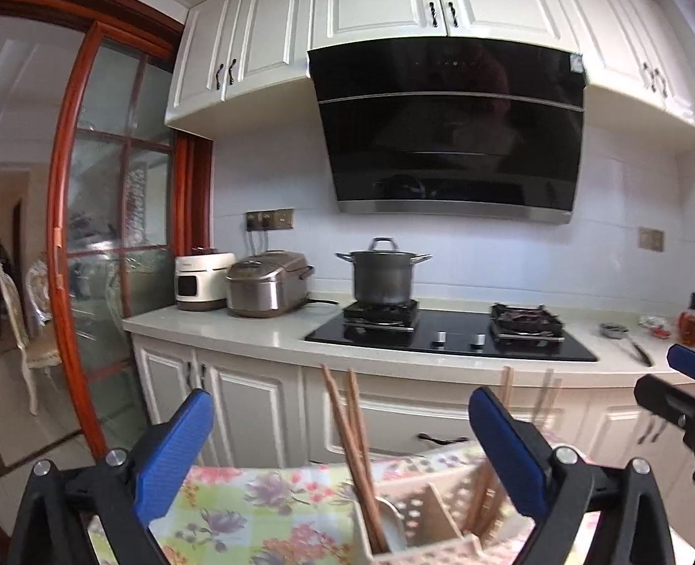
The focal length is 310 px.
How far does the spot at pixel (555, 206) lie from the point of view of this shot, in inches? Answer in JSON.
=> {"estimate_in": 36.1}
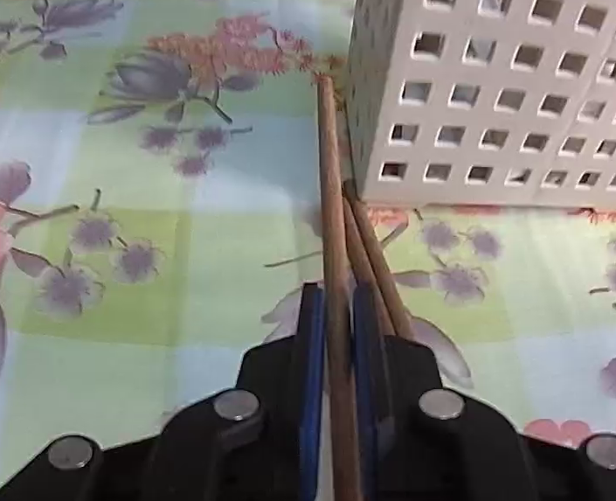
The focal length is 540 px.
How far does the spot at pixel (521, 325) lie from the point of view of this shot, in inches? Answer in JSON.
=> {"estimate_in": 7.2}
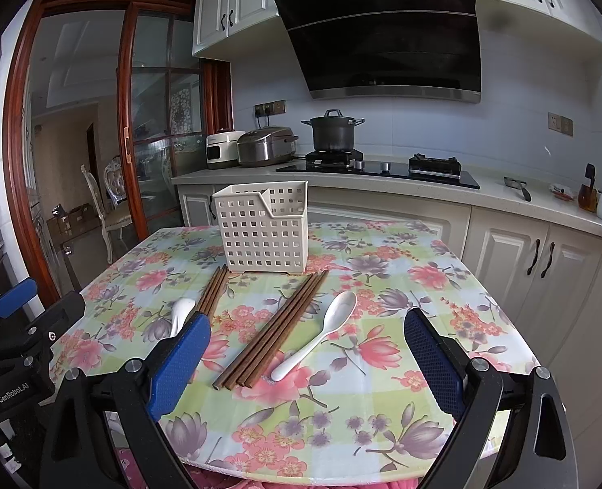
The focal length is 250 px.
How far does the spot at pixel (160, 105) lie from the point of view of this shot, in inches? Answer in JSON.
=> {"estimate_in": 50.2}
